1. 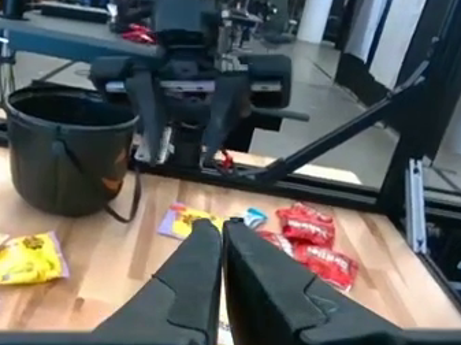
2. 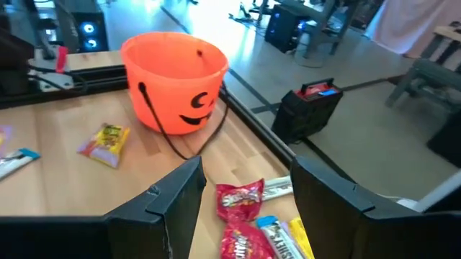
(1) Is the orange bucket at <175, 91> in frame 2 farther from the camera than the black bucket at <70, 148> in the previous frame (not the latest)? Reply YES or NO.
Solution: NO.
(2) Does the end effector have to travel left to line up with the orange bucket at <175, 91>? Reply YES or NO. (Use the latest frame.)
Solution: YES.
